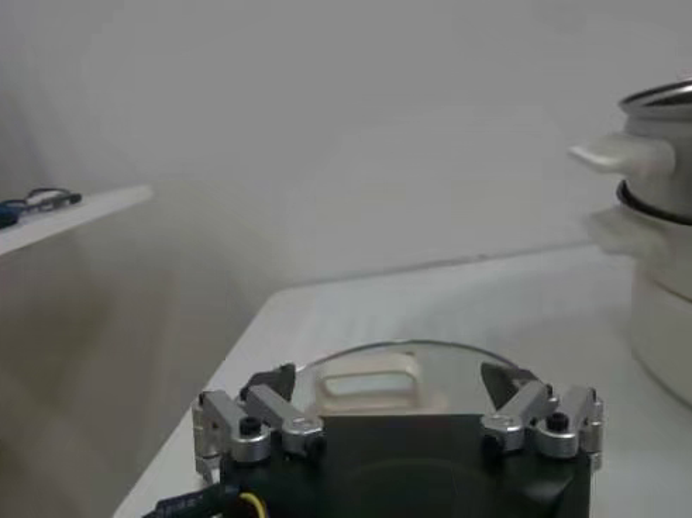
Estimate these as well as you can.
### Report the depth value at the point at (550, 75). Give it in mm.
~608 millimeters

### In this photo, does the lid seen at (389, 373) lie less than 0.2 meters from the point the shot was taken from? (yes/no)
No

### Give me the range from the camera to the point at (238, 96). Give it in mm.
~683 millimeters

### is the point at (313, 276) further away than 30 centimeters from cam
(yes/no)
Yes

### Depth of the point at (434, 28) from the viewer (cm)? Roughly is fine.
~61 centimeters

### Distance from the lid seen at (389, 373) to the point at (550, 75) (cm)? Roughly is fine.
~49 centimeters

